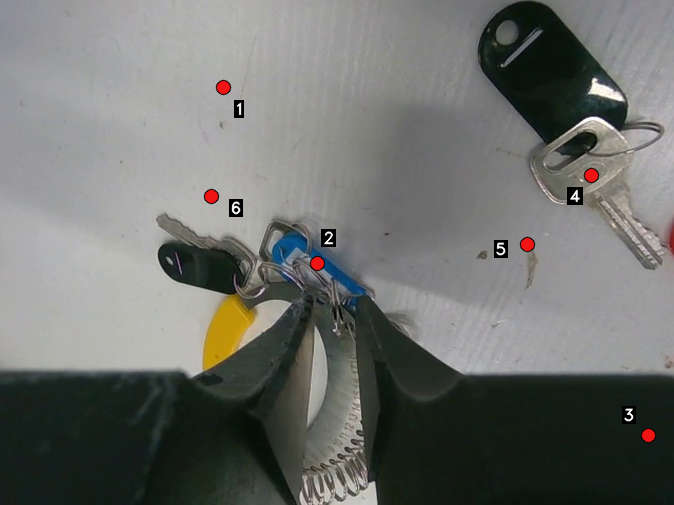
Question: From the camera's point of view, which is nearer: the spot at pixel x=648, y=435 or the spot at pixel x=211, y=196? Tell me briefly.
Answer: The spot at pixel x=648, y=435.

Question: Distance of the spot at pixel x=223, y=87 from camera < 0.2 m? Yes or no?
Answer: yes

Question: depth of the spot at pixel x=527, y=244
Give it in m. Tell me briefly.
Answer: Around 0.139 m.

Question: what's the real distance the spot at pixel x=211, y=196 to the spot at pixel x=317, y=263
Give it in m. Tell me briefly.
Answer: I'd say 0.056 m.

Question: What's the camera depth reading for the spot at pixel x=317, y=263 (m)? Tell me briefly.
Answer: The spot at pixel x=317, y=263 sits about 0.167 m away.

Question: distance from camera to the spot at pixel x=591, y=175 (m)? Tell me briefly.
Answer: Its depth is about 0.123 m.

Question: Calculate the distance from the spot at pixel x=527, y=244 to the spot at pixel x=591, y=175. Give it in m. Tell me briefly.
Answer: Somewhere around 0.029 m.

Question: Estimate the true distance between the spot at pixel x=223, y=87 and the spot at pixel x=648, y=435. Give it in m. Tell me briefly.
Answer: Roughly 0.159 m.

